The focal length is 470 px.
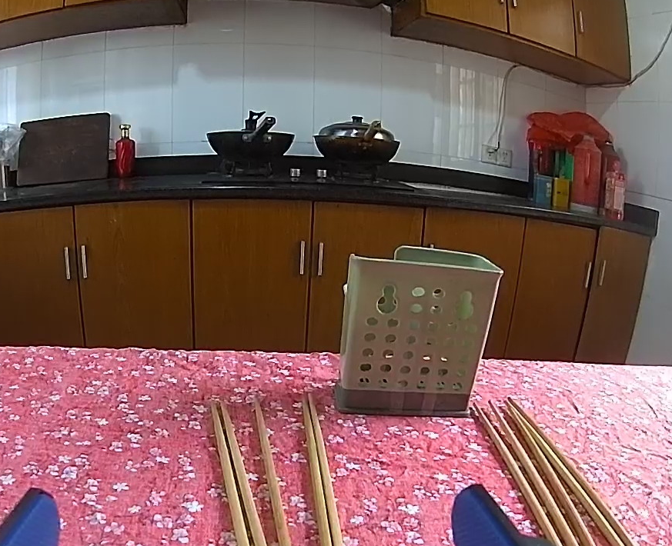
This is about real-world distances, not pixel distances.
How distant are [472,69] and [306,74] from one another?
0.778 metres

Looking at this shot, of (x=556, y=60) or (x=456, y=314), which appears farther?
(x=556, y=60)

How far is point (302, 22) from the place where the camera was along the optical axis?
184.2cm

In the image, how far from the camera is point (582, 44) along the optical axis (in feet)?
5.697

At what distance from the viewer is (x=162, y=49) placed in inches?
68.68

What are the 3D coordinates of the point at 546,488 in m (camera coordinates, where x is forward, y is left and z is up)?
(0.309, -0.167, -0.153)

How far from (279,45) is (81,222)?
1.116 m

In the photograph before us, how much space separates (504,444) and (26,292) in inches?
58.56

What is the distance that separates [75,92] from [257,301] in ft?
4.031

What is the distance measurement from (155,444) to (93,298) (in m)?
1.220

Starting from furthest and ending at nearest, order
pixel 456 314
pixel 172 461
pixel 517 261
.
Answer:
pixel 517 261
pixel 456 314
pixel 172 461

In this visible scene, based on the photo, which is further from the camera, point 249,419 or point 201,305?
point 201,305

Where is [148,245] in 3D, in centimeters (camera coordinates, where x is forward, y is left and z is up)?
(137.7, 56.7, 9.7)

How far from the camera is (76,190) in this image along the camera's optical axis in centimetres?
135.7

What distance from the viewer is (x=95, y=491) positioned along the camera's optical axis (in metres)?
0.261

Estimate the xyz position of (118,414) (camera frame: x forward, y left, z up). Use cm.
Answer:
(36.1, 18.6, -11.8)

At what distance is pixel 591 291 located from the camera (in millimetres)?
1757

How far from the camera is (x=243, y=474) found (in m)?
0.301

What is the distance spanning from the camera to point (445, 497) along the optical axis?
301mm

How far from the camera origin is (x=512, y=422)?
1.369ft

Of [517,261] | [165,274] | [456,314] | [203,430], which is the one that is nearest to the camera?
[203,430]

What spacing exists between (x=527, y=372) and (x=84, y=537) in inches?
19.83

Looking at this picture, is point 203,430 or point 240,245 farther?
point 240,245
